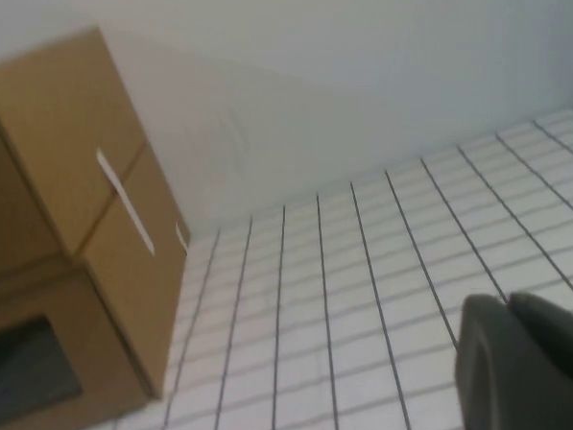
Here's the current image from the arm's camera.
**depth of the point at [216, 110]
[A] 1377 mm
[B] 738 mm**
[B] 738 mm

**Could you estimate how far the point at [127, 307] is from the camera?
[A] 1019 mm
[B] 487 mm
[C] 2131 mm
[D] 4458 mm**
[B] 487 mm

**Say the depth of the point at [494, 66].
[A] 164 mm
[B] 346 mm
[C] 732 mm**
[C] 732 mm

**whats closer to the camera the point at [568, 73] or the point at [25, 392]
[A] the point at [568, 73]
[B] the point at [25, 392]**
[B] the point at [25, 392]

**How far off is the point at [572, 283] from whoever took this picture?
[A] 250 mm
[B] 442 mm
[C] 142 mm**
[B] 442 mm

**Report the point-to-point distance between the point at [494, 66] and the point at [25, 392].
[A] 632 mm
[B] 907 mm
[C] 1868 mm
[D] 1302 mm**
[A] 632 mm

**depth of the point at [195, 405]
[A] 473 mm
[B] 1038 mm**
[A] 473 mm

